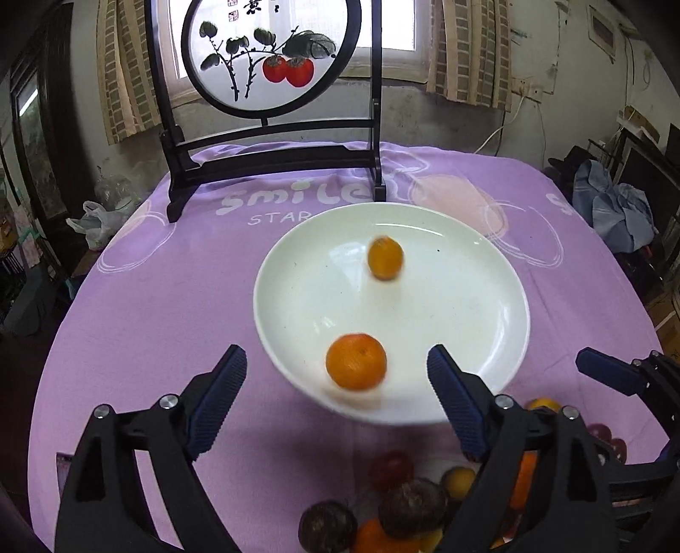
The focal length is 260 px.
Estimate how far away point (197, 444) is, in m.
0.06
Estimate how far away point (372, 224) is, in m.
0.31
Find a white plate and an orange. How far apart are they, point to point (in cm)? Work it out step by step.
White plate: at (457, 294), depth ≈ 24.7 cm
Orange: at (355, 360), depth ≈ 16.8 cm
Difference in the image plane ≈ 11.7 cm
Depth difference = 24.7 - 16.8 = 7.9 cm
Total distance = √(difference in the image plane² + depth difference²) = √(11.7² + 7.9²) = 14.1 cm
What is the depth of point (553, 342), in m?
0.20
